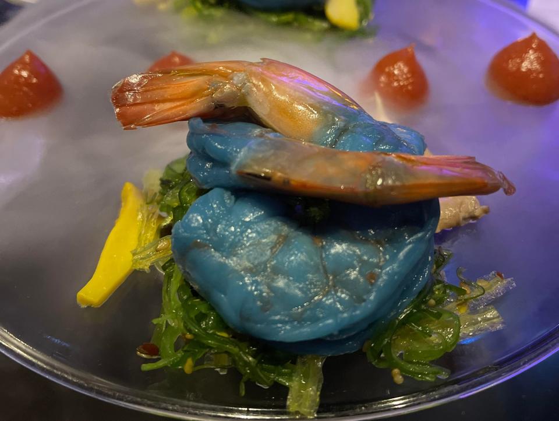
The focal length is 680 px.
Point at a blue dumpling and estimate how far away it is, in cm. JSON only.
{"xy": [298, 256], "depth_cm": 11.0}
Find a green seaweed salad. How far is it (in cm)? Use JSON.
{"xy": [301, 374], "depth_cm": 11.9}
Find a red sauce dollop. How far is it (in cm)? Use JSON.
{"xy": [400, 79], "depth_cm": 18.0}
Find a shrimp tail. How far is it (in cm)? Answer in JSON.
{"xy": [177, 94], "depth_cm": 12.4}
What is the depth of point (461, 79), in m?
0.186
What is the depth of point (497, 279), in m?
0.140
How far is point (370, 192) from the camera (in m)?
0.102
